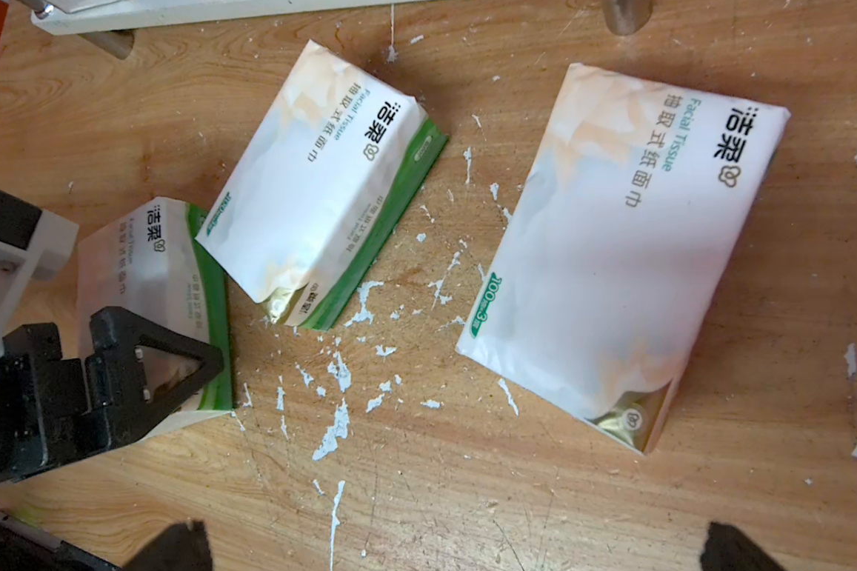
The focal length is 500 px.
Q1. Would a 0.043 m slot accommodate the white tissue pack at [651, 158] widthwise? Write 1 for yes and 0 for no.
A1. 0

